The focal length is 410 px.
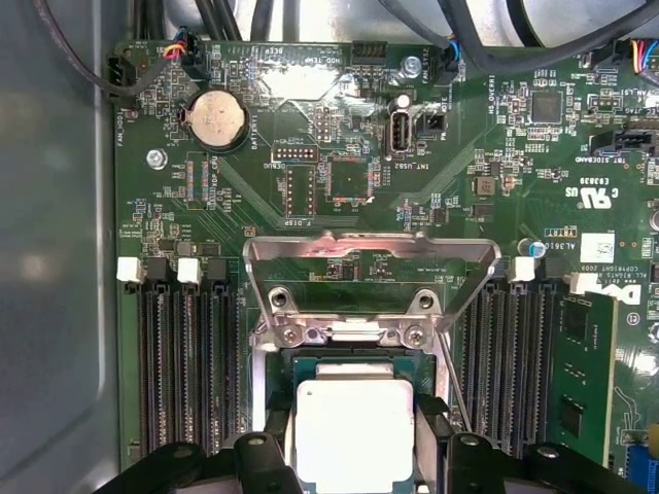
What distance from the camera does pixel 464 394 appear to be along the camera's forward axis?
0.524ft

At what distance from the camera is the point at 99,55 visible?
14.5cm

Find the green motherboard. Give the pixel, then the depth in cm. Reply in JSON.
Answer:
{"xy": [339, 154], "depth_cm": 15.5}

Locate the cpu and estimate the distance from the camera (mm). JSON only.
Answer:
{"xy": [355, 432], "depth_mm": 144}

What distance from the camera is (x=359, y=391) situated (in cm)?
14.3

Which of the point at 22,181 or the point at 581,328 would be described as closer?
the point at 22,181

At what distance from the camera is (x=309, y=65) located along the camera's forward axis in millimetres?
153

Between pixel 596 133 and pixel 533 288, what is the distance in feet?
0.22

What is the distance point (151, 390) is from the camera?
0.16 meters

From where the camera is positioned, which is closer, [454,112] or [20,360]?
[20,360]

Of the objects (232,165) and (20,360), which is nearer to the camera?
(20,360)

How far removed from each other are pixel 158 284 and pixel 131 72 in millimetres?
79

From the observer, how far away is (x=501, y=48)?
0.501ft

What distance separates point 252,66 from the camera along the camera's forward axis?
6.00 inches

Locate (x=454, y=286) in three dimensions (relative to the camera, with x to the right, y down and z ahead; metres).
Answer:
(0.049, 0.013, 0.158)

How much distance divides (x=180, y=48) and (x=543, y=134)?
0.442 feet

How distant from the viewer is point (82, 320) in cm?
14.1

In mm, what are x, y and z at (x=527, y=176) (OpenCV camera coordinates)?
(77, -29, 156)

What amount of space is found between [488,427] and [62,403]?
0.505ft
